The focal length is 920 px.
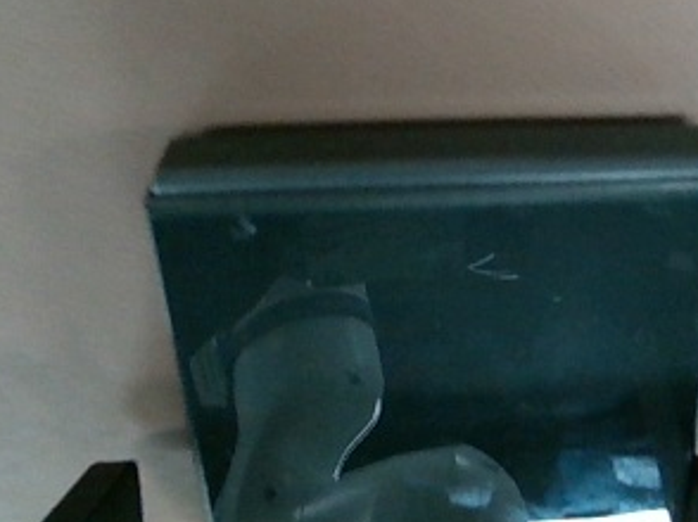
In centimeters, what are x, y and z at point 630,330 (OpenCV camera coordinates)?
(3.8, 1.0, 12.3)

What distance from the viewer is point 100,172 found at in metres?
0.129

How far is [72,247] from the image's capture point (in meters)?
0.137

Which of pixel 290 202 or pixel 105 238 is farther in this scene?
pixel 105 238

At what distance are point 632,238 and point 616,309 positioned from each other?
0.037 feet

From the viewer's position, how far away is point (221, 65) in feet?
0.391

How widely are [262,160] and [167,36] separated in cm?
2.0

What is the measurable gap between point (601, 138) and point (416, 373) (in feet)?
0.133

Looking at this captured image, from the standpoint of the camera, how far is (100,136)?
12.6 centimetres

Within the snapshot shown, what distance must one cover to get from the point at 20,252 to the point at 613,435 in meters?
0.088

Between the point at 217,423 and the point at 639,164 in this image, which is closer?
the point at 639,164

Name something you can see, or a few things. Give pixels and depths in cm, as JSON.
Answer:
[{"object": "glossy black phone", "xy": [447, 366], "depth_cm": 12.7}]

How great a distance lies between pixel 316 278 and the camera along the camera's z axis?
0.396 feet

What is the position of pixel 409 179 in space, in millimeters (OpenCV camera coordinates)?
(8, -10, 114)

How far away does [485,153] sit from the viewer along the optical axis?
4.55 inches

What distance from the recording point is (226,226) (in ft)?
0.385

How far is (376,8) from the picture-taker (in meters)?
0.113
